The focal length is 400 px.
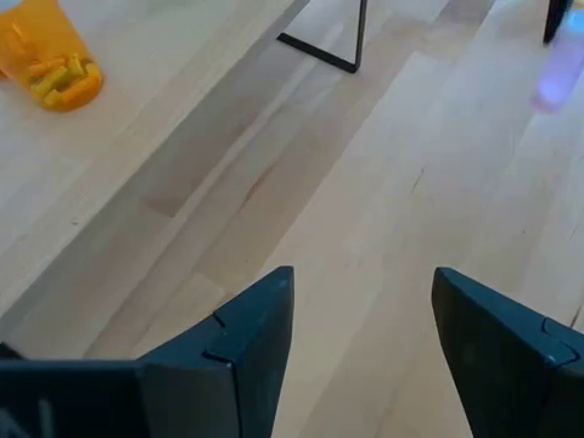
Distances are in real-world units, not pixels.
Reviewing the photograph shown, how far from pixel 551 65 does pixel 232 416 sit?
0.296 metres

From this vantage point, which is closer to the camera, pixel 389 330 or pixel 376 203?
pixel 389 330

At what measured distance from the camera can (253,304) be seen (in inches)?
3.24

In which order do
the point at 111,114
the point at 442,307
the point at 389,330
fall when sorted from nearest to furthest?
the point at 442,307
the point at 111,114
the point at 389,330

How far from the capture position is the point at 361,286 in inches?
12.69

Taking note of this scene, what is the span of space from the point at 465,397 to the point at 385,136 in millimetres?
326

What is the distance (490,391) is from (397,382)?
0.789 ft

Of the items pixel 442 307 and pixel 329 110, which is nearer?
pixel 442 307

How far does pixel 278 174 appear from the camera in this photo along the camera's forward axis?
0.373m

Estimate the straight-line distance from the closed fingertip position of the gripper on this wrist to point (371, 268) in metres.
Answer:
0.226

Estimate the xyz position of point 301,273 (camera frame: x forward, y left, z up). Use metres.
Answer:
(0.331, -0.008, -0.045)

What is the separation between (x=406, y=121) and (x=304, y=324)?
0.730 feet

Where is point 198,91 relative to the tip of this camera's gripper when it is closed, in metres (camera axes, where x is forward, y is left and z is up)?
(0.119, 0.072, 0.092)

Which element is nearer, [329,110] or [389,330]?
[389,330]

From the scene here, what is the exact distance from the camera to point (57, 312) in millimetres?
335

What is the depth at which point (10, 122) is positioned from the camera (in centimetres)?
22.8

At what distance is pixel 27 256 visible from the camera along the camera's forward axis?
194 millimetres

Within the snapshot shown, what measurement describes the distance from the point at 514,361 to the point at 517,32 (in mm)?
487

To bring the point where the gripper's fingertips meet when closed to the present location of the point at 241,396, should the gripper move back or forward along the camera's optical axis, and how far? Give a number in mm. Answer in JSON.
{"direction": "back", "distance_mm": 42}

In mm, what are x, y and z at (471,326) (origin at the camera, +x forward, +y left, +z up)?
(78, -37, -22)

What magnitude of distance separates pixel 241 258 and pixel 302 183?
89 mm

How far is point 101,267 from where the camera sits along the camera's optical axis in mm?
348

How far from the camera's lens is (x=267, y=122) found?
0.398m

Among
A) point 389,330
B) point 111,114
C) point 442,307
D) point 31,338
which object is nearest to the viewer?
point 442,307

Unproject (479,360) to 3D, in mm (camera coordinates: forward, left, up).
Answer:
(75, -37, -28)

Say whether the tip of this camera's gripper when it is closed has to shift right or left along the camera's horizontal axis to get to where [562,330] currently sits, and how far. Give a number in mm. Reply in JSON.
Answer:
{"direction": "right", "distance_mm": 29}

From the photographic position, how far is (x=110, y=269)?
34.6 cm
